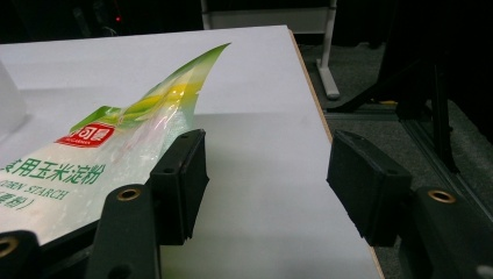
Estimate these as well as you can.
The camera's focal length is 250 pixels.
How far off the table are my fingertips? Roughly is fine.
5 centimeters
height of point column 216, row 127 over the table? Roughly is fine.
0 centimeters
